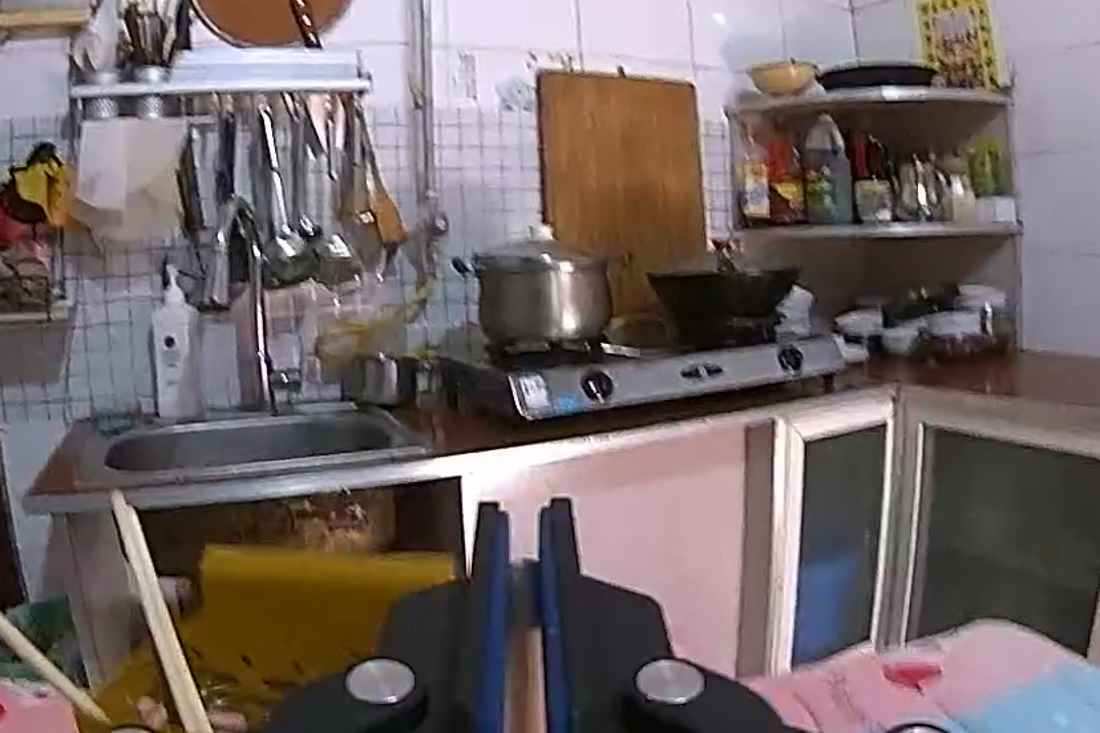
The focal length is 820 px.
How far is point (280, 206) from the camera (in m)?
1.52
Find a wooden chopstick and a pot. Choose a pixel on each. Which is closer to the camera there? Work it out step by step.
Wooden chopstick: pixel (47, 675), depth ≈ 23.0 cm
Pot: pixel (541, 291), depth ≈ 140.8 cm
Compare the depths: 23.0 < 140.8
Answer: wooden chopstick
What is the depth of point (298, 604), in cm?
30.2
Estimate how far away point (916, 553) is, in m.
1.48
